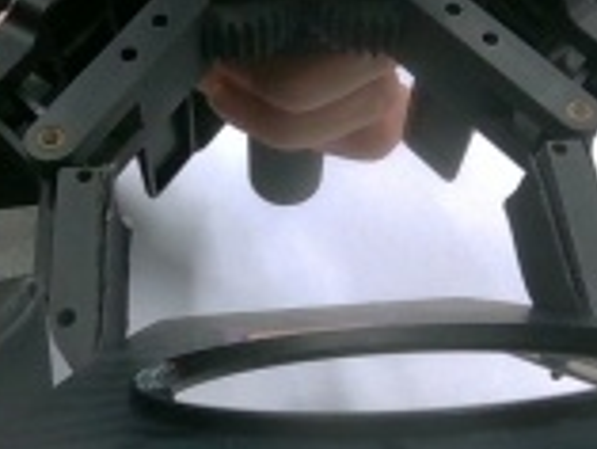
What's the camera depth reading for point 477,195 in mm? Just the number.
379
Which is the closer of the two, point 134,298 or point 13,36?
point 13,36
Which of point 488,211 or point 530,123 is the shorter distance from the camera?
point 530,123
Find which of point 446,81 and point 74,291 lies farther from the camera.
point 446,81
